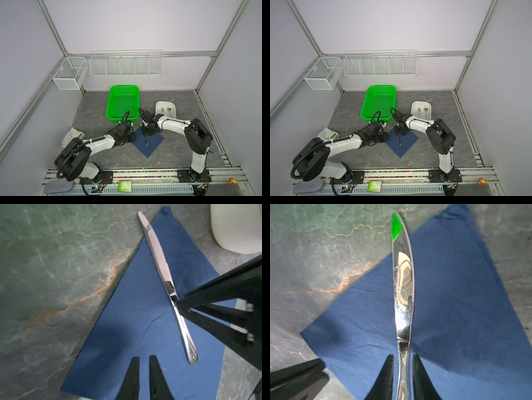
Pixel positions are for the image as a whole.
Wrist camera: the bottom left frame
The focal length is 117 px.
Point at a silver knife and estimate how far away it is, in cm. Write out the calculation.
Pixel: (160, 261)
Endpoints: (144, 215), (196, 364)
Span in the image = sqrt((196 - 144)**2 + (364 - 215)**2) = 158 px
Physical span ~ 19.1 cm
Distance = focal length * physical span / span in the image = 117 * 19.1 / 158 = 14.1 cm
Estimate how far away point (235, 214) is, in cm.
15.3
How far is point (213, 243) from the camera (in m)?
0.193
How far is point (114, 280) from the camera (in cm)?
11.4
